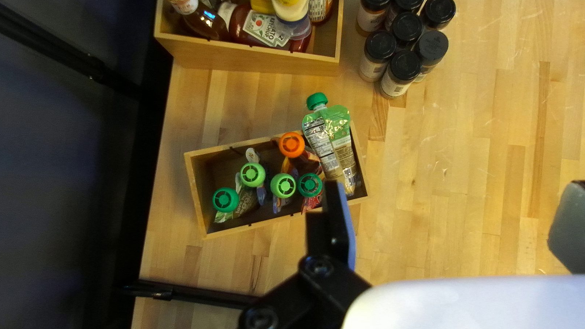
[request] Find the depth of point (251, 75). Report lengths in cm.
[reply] about 67.3 centimetres
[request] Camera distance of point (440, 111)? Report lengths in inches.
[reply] about 25.4 inches
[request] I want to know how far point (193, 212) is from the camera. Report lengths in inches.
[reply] about 25.7 inches
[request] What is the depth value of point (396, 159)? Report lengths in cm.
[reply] about 64.1 centimetres
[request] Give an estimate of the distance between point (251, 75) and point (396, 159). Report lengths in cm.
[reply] about 28.7 centimetres
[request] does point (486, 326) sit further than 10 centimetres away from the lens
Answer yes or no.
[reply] no
